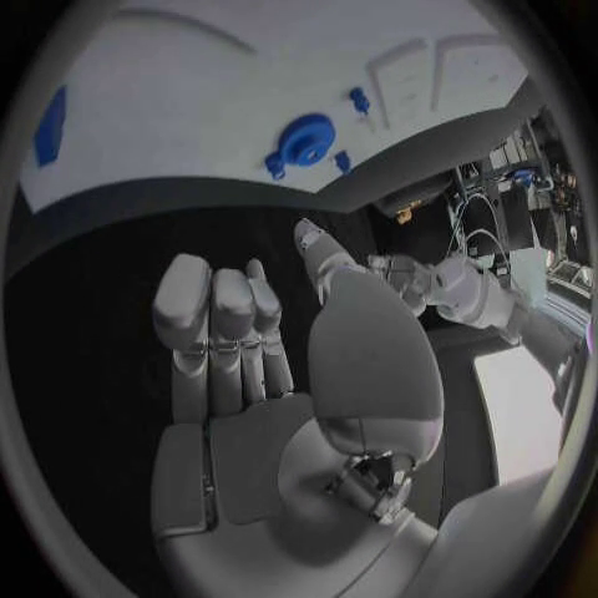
**Question:** distance from camera to the gear at column 303, row 140 (centimetres)?
**Answer:** 13 centimeters

**Question:** Estimate the camera's range to point column 176, row 157. Give it in centimetres.
**Answer:** 10 centimeters

**Question:** Point column 434, row 335 from the gear at column 303, row 140, distance (centimetres)?
**Answer:** 300 centimeters

**Question:** Give me the depth of point column 330, row 126. Give it in centimetres.
**Answer:** 12 centimeters

**Question:** Check whether the distance from the camera to point column 292, row 168 is below 40 centimeters. Answer yes or no.
**Answer:** Yes

**Question:** Need to know the nearer one: point column 421, row 249 or point column 308, row 146.
**Answer:** Point column 308, row 146

**Question:** Work out how far point column 292, row 168 is from point column 421, row 249. Give it in centimetres.
**Answer:** 263 centimeters

**Question:** Find the distance between point column 414, row 177 and the camera. Give it in centimetres.
**Answer:** 40 centimeters

